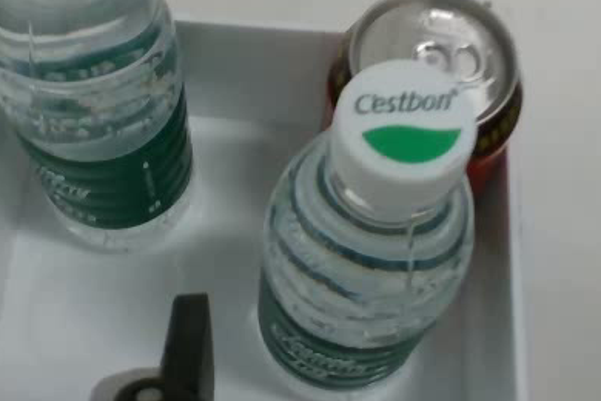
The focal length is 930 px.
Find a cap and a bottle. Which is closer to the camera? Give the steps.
Cap: at (402, 139), depth ≈ 20.4 cm
Bottle: at (80, 43), depth ≈ 26.1 cm
Compare the depths: 20.4 < 26.1
Answer: cap
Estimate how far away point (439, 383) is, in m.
0.367
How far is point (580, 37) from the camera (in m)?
0.443
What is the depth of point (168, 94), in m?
0.301
